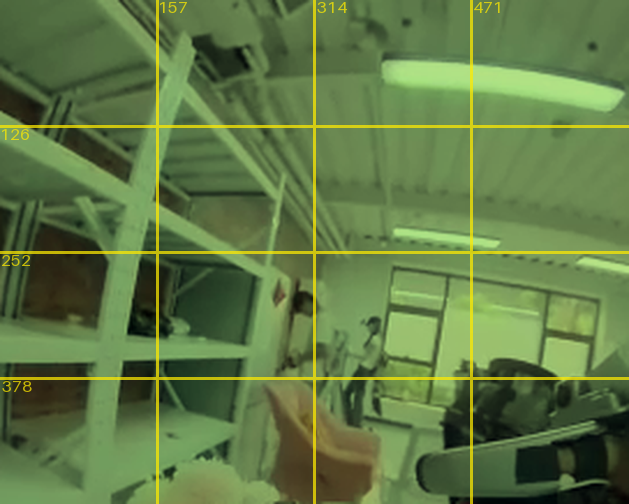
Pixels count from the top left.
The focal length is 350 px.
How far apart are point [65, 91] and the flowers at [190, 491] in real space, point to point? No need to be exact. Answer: ~5 feet
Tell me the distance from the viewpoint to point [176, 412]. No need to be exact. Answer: ~5 feet
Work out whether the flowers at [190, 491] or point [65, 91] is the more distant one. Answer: point [65, 91]
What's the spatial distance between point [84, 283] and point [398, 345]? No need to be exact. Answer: ~16 feet
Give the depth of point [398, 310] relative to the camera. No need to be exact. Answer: ~19 feet
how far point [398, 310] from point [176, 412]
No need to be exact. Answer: ~15 feet
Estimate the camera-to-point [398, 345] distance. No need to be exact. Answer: ~18 feet
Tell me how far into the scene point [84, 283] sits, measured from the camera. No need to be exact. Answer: ~5 feet
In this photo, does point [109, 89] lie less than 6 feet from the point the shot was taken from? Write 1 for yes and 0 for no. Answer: 1
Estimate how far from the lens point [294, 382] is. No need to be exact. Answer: ~7 feet
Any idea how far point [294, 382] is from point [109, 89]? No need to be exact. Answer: ~6 feet
